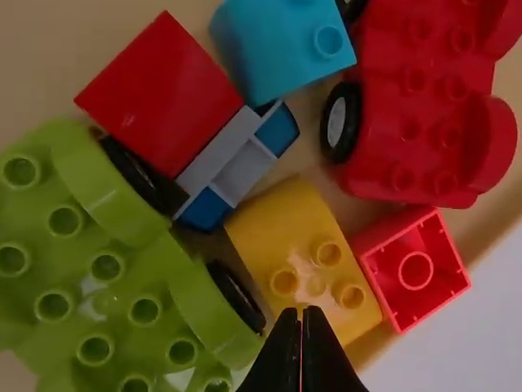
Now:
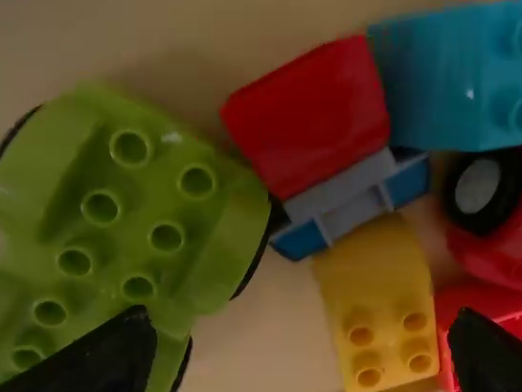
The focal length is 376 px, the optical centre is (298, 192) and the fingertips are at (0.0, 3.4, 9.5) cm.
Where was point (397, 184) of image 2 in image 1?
[267, 133]
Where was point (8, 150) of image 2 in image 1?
out of view
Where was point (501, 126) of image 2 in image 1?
[315, 58]
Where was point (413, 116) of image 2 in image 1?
[255, 75]
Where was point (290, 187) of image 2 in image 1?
[176, 164]
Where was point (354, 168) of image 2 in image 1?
[224, 130]
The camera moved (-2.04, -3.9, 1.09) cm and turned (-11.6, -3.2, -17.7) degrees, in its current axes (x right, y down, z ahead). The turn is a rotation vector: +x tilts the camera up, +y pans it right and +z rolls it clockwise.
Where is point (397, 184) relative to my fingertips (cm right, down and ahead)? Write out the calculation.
In image 1: (267, 133)
Lens distortion: small
Without the rotation = (267, 133) rotated by (11.6, 3.2, 17.7) degrees = (319, 49)
Parallax in y = 49 - 184 = -135 px
Pixels from centre = 49 - 192 = -143 px
Depth = (focal length * move down - pixels from centre * move ahead) / parallax = (376 * (-3.9) - (-143) * 1.09) / (-135) = (-1466.4 - (-155.87)) / (-135) = -1310.53 / (-135) = 9.7 cm
Right of the camera = (x - centre x) * depth / focal length = (397 - 298) * 9.7 / 376 = 2.6 cm
Down from the camera = (y - centre y) * depth / focal length = (184 - 192) * 9.7 / 376 = -0.2 cm
Offset = (right, down, depth) - fingertips = (2.6, -0.2, 9.7) - (0.0, 3.4, 9.5) = (2.6, -3.6, 0.2) cm
If I closed now, would that point be between the fingertips? no
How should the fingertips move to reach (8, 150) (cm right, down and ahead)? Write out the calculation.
In image 1: out of view, so can't triangulate
Estimated depth: about 8.1 cm
Right of the camera = (x - centre x) * depth / focal length = (8 - 298) * 8.1 / 376 = -6.2 cm
Down from the camera = (y - centre y) * depth / focal length = (150 - 192) * 8.1 / 376 = -0.9 cm
Offset = (right, down, depth) - fingertips = (-6.2, -0.9, 8.1) - (0.0, 3.4, 9.5) = (-6.2, -4.3, -1.4) cm
If I closed now, would that point be between the fingertips? no
